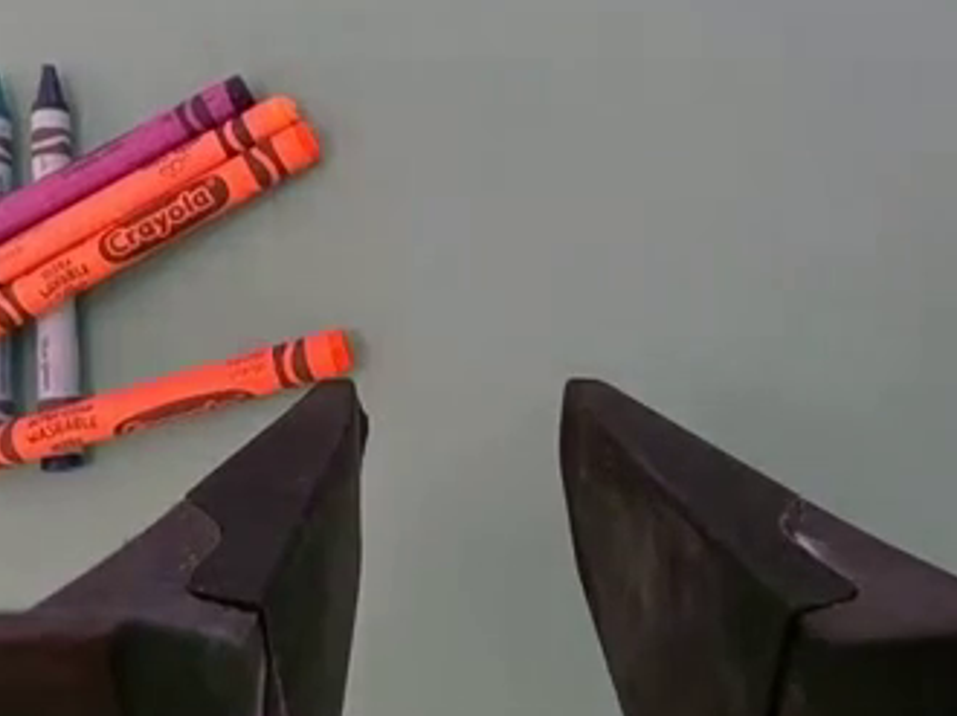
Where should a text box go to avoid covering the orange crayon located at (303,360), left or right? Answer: right
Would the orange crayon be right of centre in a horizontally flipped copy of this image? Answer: yes
